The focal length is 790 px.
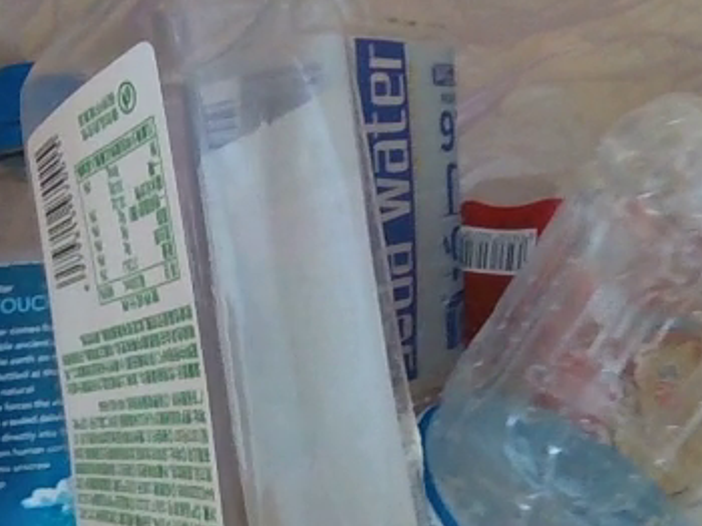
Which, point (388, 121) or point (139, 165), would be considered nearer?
point (139, 165)

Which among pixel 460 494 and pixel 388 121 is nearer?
pixel 460 494

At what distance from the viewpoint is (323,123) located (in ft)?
0.451

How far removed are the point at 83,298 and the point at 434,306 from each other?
0.249 ft

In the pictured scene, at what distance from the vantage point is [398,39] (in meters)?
0.169

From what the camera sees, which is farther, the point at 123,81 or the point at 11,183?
the point at 11,183

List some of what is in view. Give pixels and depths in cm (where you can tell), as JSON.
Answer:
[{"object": "blue bottle", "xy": [17, 388], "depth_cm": 16.4}, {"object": "clear bottle", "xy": [225, 348]}, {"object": "red-label bottle", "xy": [506, 253]}, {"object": "crumpled bottle", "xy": [666, 304]}]

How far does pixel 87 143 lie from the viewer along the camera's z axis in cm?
13.9

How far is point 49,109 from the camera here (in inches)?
5.89

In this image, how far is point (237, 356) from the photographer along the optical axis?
123mm

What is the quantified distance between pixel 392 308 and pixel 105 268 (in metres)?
0.051

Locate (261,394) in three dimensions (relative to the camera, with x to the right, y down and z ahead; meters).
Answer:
(-0.014, 0.021, 0.125)

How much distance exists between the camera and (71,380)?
0.483ft

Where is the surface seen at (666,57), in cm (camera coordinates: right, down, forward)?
(7.9, -5.2, 21.0)

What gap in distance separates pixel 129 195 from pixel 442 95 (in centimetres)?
8.0

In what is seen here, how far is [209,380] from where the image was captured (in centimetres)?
12.0

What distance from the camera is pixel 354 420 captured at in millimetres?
132

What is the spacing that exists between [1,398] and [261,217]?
81 mm
